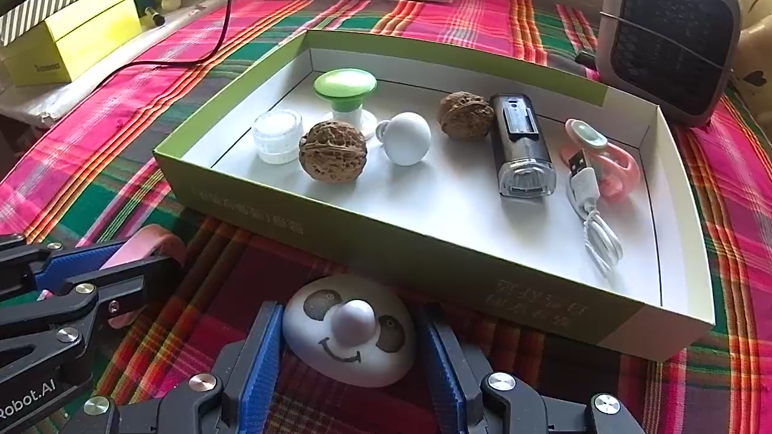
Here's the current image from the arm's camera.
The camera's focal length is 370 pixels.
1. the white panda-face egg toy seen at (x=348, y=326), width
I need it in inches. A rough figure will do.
2 inches or so.
